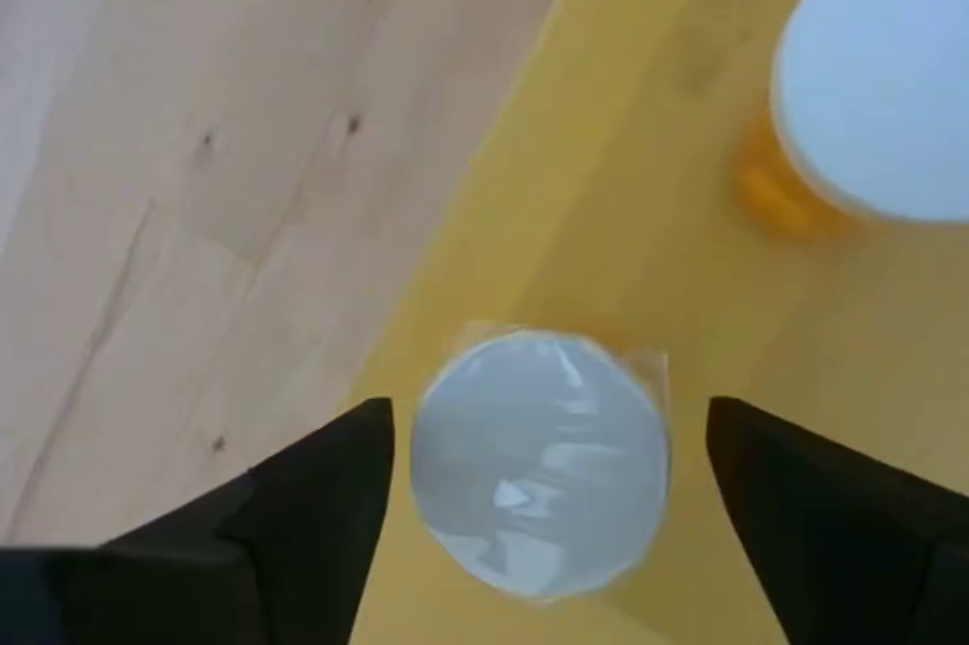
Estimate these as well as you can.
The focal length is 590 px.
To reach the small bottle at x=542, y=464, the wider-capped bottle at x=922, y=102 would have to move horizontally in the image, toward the left.
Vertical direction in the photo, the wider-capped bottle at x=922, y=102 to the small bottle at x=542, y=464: down.
